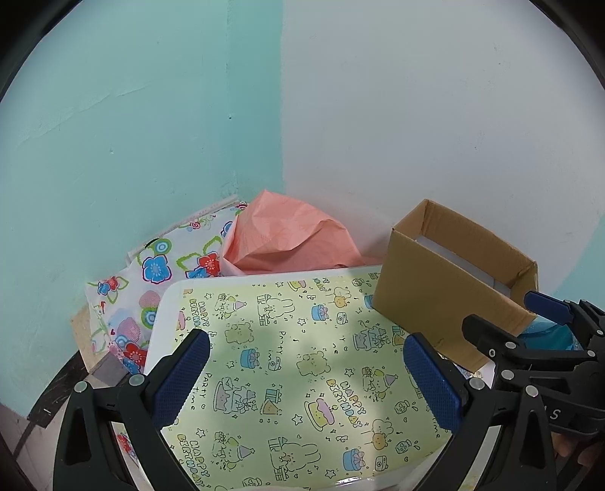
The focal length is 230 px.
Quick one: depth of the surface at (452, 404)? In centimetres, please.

Roughly 5.9 cm.

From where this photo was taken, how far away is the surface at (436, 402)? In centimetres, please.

Roughly 7.0 cm.

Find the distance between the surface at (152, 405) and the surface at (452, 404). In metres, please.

Roughly 0.105 m.

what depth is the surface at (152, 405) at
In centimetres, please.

Roughly 5.2 cm.

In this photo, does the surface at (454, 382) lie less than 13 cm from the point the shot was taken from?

Yes.

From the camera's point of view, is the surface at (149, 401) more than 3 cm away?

Yes.

